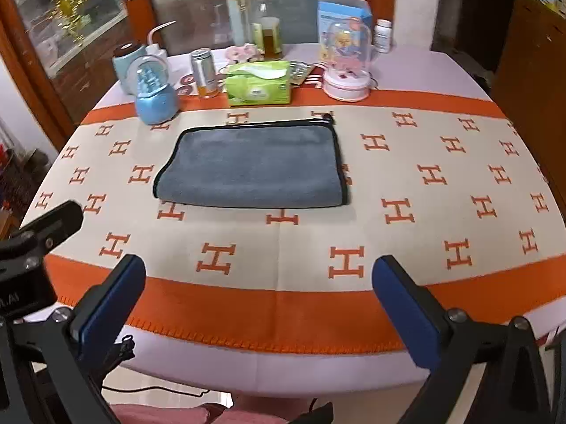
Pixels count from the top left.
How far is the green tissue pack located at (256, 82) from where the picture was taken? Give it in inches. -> 20.6 inches
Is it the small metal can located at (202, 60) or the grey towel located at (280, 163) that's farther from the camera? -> the small metal can
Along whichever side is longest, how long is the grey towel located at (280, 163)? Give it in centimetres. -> 29.4 centimetres
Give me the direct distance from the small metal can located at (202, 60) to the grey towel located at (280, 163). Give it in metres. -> 0.309 metres
